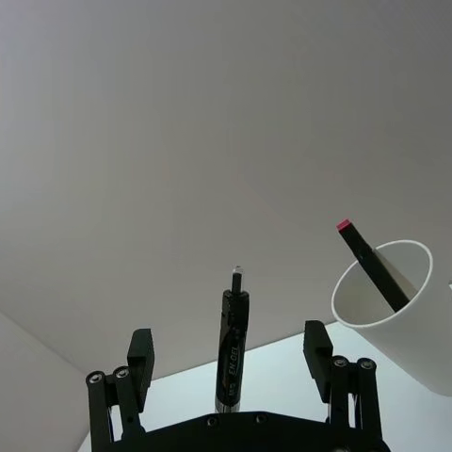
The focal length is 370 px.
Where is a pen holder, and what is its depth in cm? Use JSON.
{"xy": [414, 325], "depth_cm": 25.6}
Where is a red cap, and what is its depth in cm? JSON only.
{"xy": [344, 225], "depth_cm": 32.3}
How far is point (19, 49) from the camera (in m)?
0.380
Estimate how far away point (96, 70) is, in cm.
36.6
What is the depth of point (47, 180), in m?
0.486
